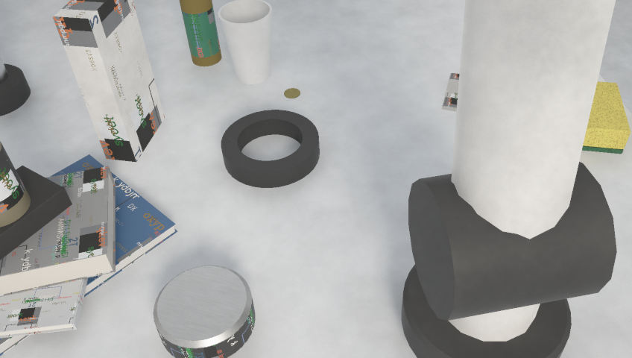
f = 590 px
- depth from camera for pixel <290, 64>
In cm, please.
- ~84.2 cm
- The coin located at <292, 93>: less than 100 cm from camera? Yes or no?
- yes
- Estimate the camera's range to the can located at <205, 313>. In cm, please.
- ~49.8 cm
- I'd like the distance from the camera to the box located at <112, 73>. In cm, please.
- ~62.4 cm
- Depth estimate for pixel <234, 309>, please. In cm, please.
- ~49.9 cm
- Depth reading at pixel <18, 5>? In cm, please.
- ~101.7 cm
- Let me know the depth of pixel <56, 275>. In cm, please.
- ~53.8 cm
